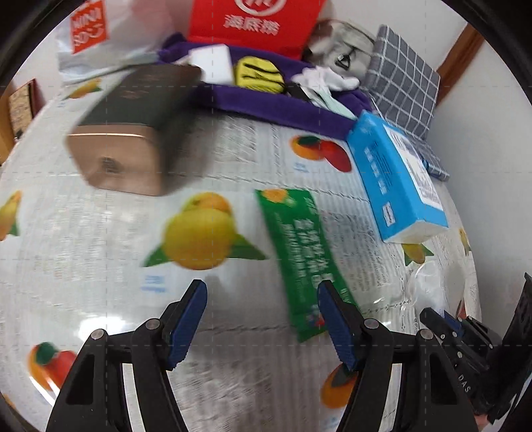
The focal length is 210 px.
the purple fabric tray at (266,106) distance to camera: 20 cm
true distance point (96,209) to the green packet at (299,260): 17 cm
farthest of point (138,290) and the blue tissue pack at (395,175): The blue tissue pack at (395,175)
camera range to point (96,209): 13 cm
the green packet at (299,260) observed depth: 16 cm
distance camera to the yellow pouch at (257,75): 23 cm
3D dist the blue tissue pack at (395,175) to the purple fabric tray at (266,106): 16 cm
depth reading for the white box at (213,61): 18 cm
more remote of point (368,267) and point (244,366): Point (368,267)
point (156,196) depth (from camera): 15 cm
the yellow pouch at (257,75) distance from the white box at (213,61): 8 cm
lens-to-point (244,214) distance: 16 cm
